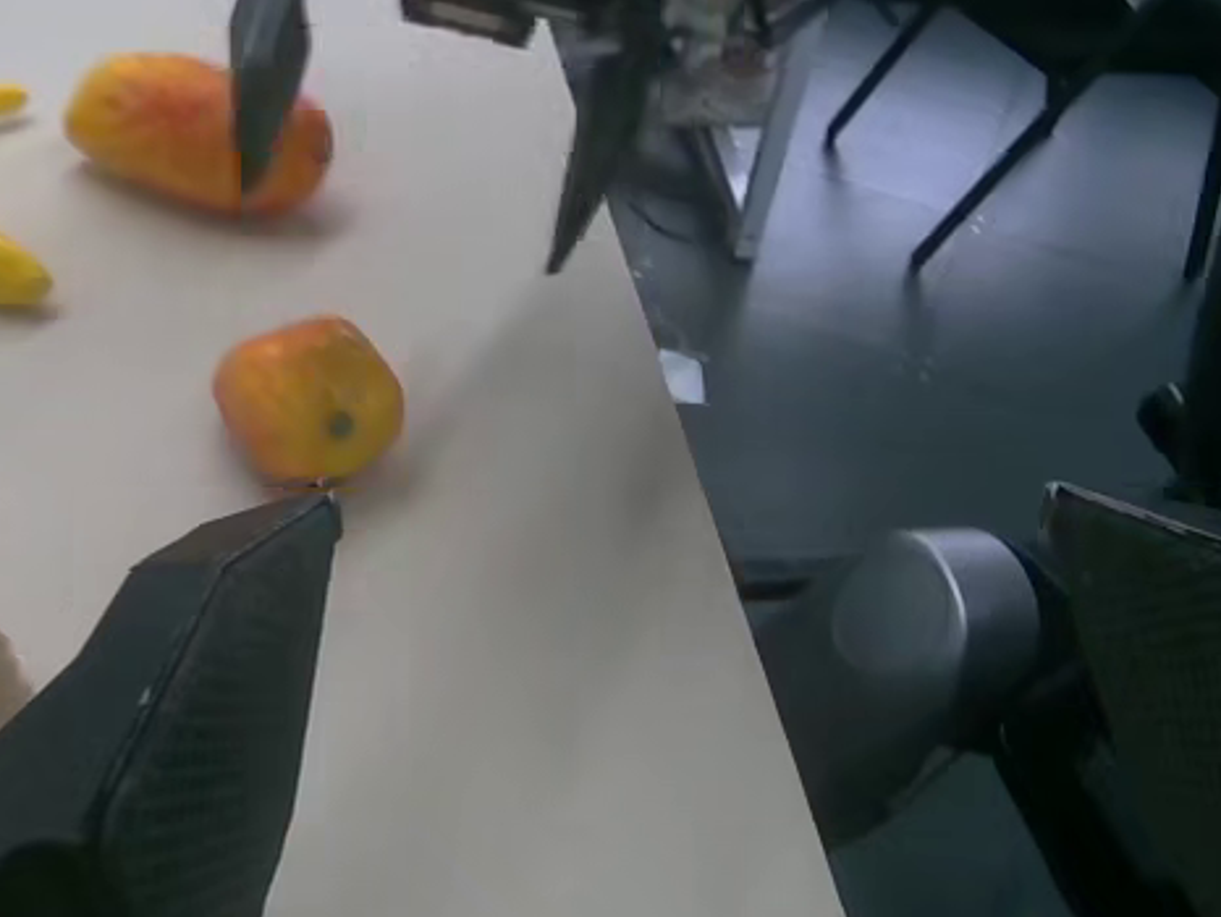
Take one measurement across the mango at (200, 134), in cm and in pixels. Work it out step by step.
True size ≈ 10.0 cm
Opposite edges: (79, 88), (321, 180)
Size in pixels = √((321 − 79)² + (180 − 88)²) = 259 px
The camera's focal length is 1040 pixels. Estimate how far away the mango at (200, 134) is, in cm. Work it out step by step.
Depth = focal length × true size / size in pixels = 1040 × 10.0 / 259 = 40.2 cm
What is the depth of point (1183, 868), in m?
0.080
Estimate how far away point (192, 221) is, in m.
0.419
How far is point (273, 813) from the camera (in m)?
0.079
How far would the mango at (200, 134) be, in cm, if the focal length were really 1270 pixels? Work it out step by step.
Depth = focal length × true size / size in pixels = 1270 × 10.0 / 259 = 49.0 cm
